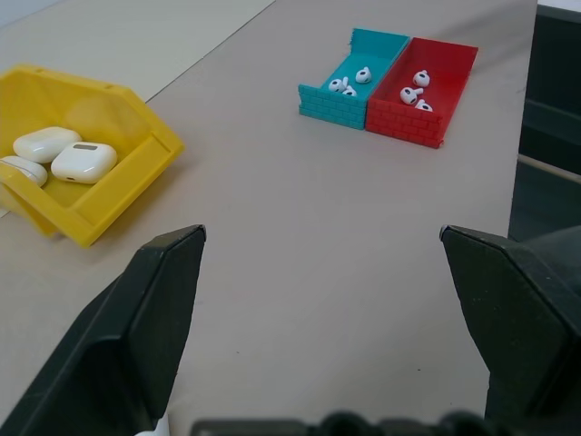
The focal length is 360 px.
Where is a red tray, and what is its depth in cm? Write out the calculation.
Position in the image: (447, 61)
Edge pixels: (387, 75), (457, 102)
Size in pixels = sqrt((457 - 387)^2 + (102 - 75)^2) = 75 px
Physical size: about 7.7 cm
Depth = focal length * physical size / size in pixels = 360 * 7.7 / 75 = 37.0 cm
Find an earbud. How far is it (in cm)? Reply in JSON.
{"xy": [408, 94], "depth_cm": 35.6}
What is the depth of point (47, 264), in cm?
26.8
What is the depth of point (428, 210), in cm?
27.5
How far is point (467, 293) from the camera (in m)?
0.088
